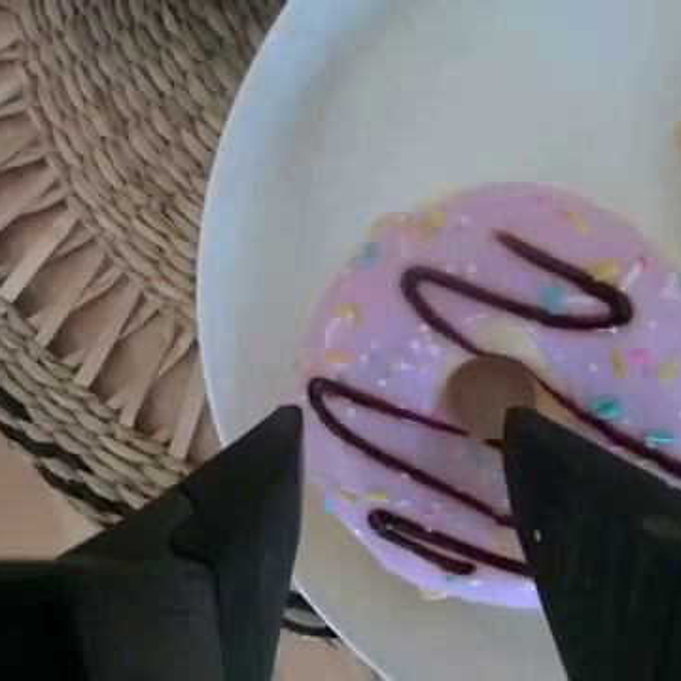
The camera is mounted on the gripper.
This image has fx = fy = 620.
**Question:** A point further along the ray from the pink donut past the icing lies on which side of the icing, right or left?
**Answer:** left

**Question:** Is the icing the wrong answer to 'which is more to the left in this image, the icing or the pink donut?'
**Answer:** no

